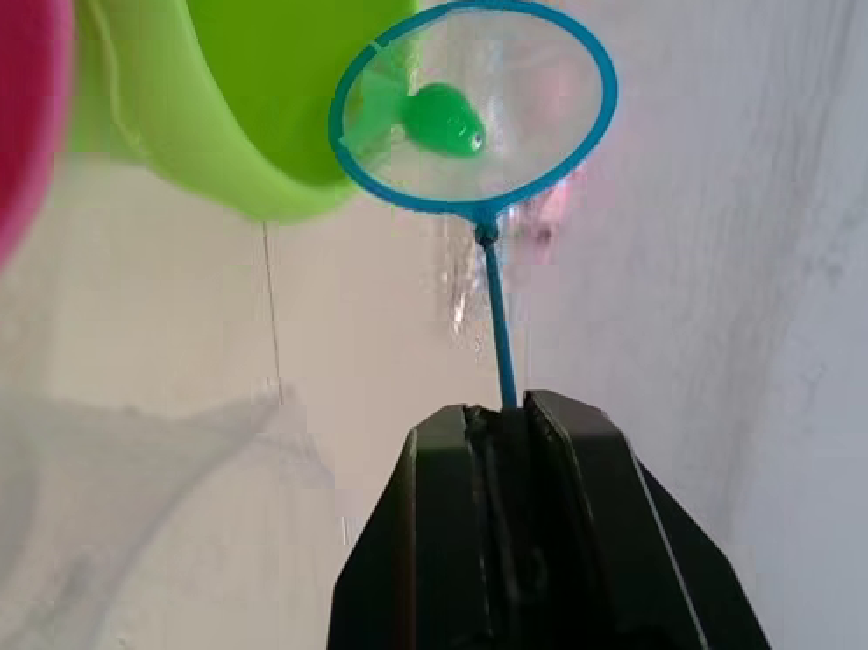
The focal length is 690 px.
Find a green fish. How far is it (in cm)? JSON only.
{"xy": [444, 118], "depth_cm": 17.6}
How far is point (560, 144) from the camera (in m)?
0.176
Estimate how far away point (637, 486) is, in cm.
6.7
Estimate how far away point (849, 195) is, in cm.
59.0
